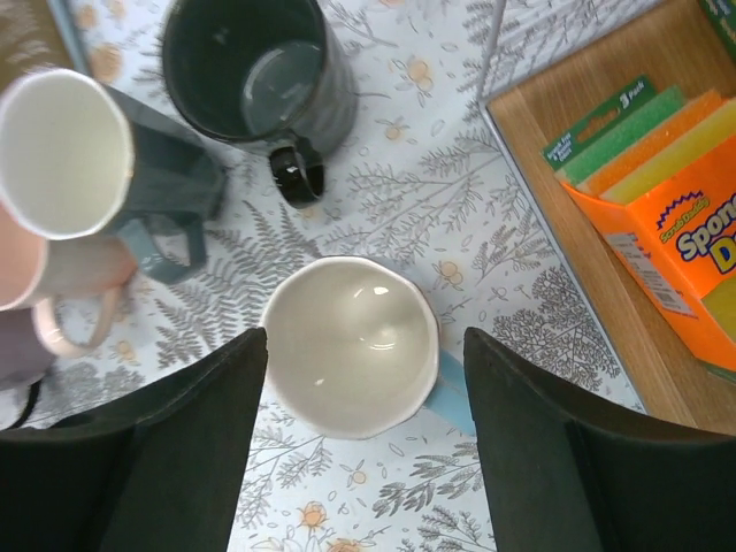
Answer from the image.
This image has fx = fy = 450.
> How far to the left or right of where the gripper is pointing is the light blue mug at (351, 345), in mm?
left by 10 millimeters
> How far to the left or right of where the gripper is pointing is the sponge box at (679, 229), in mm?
right by 138 millimeters
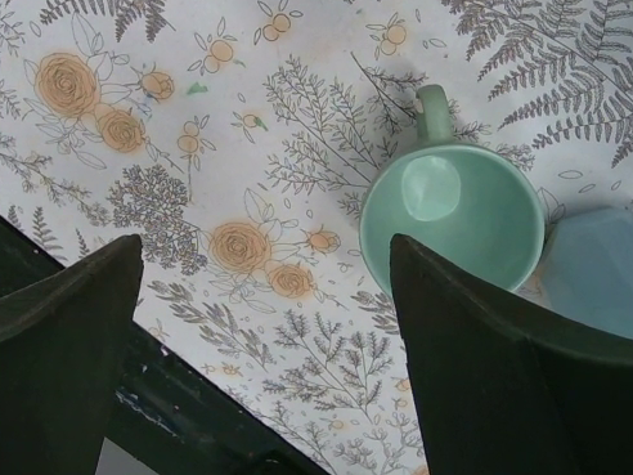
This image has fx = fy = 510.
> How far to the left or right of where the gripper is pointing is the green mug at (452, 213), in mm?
right by 109 millimeters
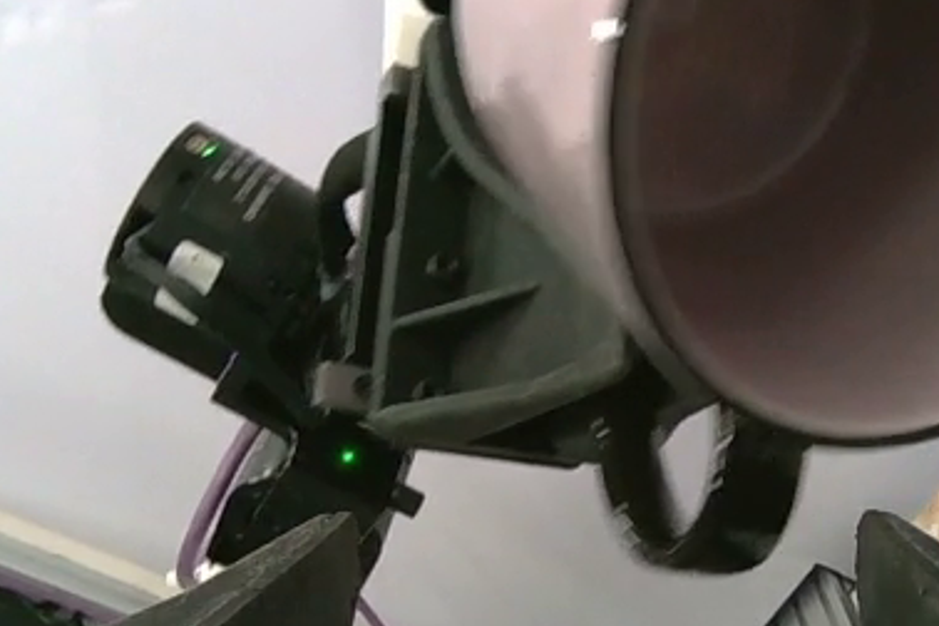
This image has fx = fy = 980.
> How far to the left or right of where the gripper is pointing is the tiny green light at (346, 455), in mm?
left by 89 millimeters
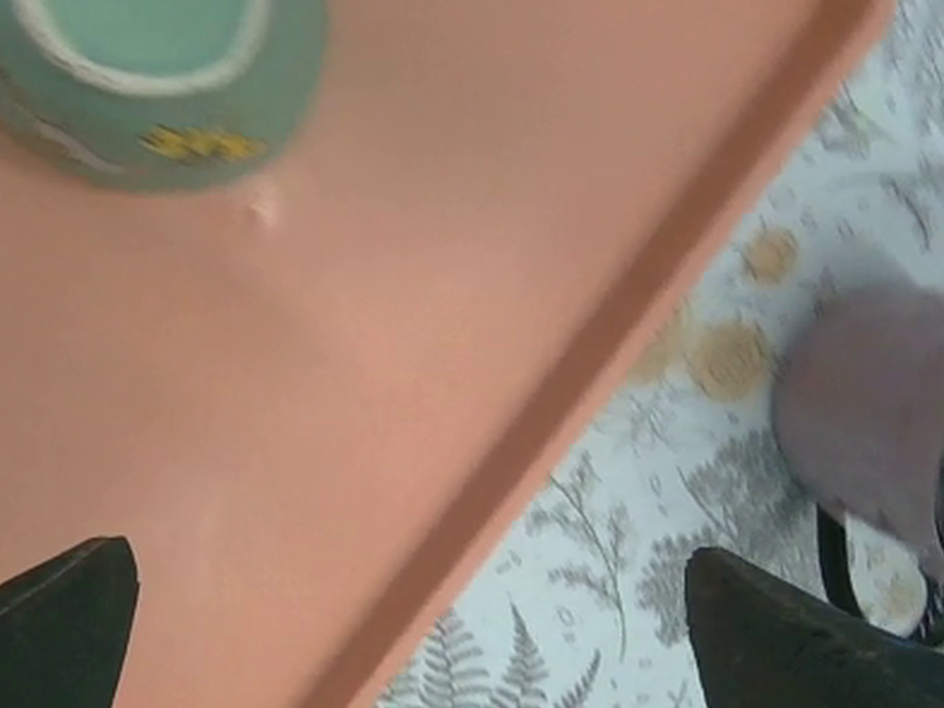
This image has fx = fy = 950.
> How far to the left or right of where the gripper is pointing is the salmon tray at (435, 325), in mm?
right by 7 millimeters
